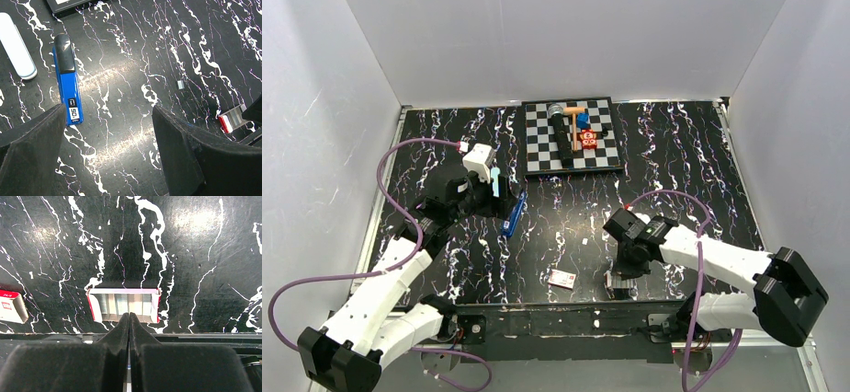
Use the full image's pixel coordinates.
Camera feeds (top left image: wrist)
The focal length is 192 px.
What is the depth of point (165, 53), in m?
0.400
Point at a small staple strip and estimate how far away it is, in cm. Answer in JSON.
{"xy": [180, 84], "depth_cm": 39.5}
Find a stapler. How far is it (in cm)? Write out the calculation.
Pixel: (67, 84)
Edge pixels: (59, 33), (75, 124)
Apparent size = sqrt((75 - 59)**2 + (124 - 33)**2) = 92 px
True size ~ 14.5 cm
Depth = focal length * true size / apparent size = 192 * 14.5 / 92 = 30.3 cm
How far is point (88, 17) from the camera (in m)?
0.375
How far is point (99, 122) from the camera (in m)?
0.345
